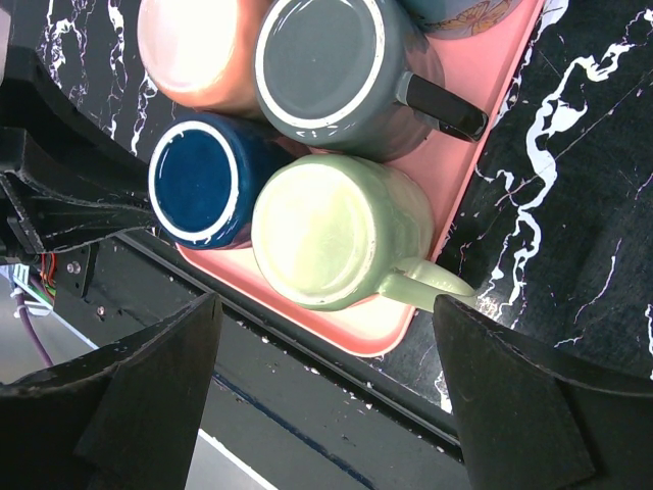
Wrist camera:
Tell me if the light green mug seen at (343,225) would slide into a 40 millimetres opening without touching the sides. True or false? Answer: false
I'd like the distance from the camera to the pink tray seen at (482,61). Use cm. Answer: 23.7 centimetres
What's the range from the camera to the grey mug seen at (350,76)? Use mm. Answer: 185 millimetres
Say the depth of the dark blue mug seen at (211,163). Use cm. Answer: 23.1 centimetres
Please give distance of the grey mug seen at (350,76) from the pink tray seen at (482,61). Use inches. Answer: 4.0 inches
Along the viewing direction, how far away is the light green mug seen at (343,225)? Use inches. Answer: 7.5 inches
